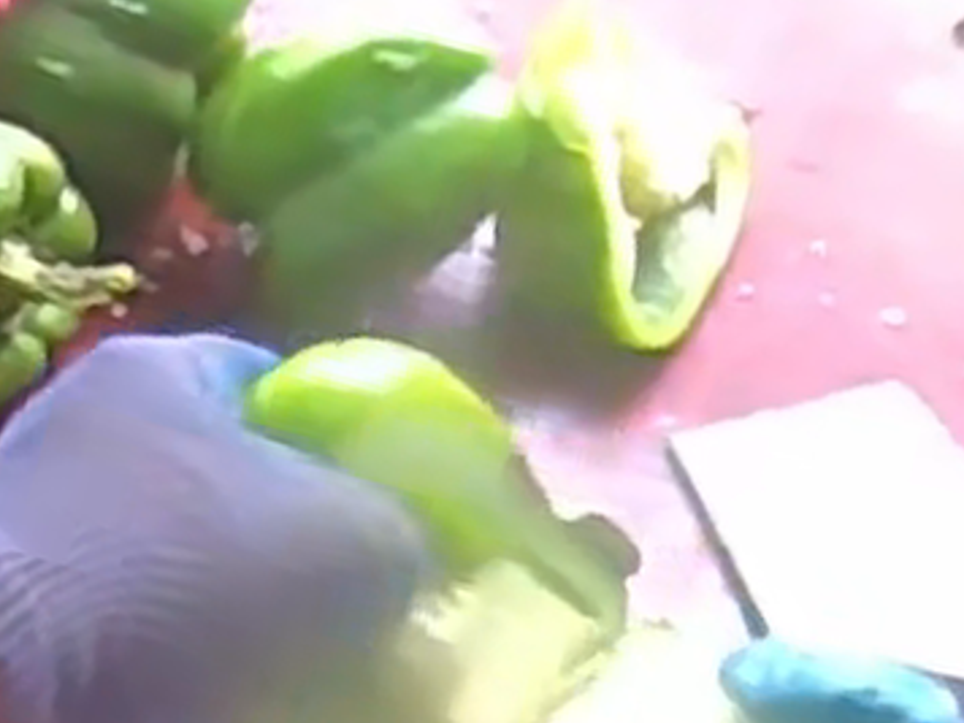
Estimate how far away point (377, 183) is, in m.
0.54
